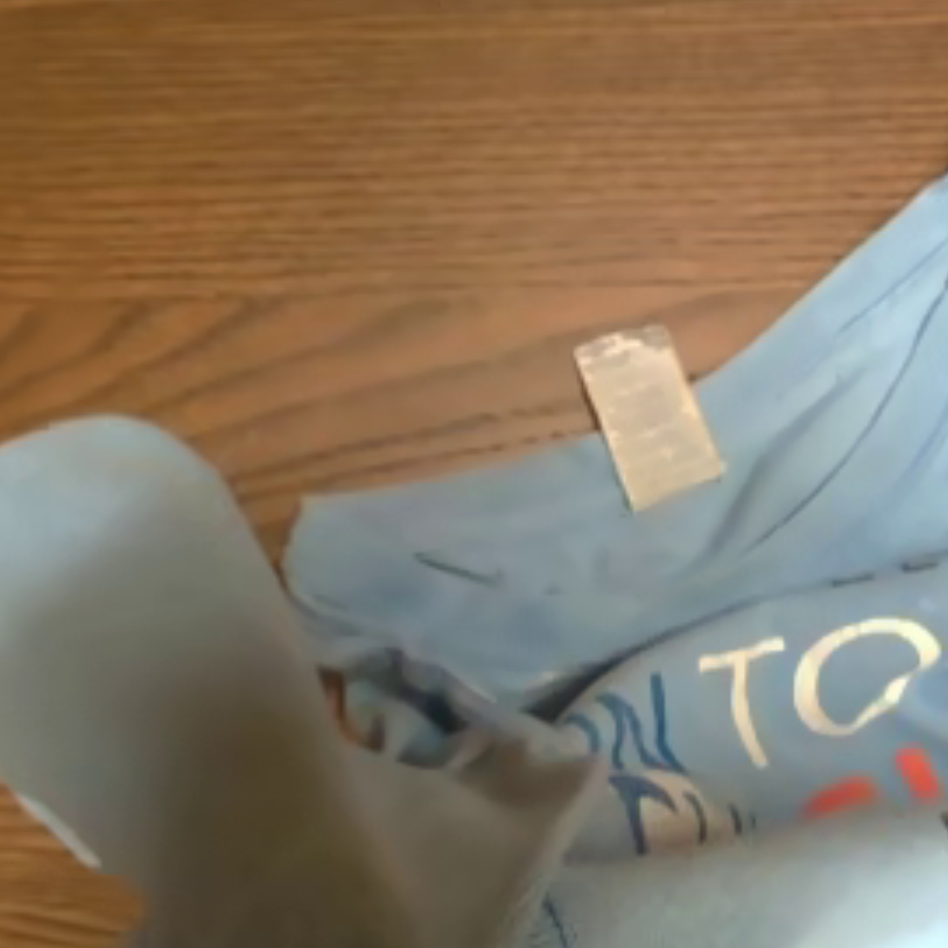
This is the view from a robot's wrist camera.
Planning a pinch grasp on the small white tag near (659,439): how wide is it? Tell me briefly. Approximately 2.6 cm.
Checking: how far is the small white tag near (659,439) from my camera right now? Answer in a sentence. Its depth is about 31.2 cm.
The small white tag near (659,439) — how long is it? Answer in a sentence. I make the small white tag near (659,439) about 4.7 cm.
